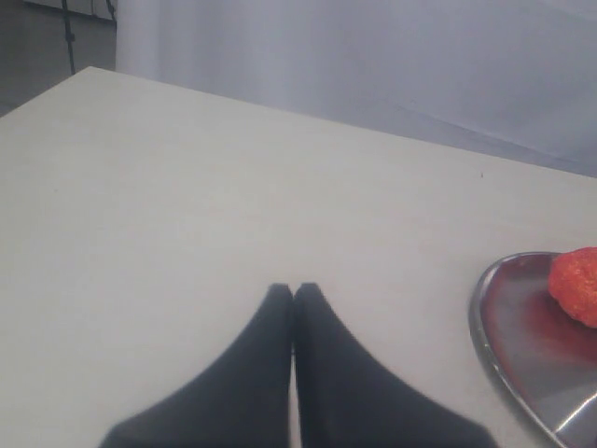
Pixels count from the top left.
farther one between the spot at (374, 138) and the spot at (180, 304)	spot at (374, 138)
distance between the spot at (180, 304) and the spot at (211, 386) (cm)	29
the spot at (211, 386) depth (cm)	7
